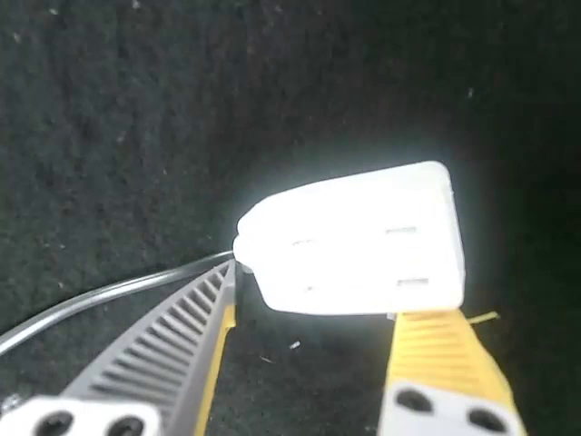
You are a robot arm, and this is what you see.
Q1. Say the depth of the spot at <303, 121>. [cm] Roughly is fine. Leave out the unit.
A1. 11

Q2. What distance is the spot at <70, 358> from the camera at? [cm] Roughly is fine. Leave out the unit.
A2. 13

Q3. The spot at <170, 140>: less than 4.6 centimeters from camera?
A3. no

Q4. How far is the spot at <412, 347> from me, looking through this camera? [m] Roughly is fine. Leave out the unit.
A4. 0.09

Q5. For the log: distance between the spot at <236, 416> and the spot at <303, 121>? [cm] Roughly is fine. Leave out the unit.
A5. 10

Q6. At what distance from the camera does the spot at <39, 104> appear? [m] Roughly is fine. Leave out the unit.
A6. 0.10

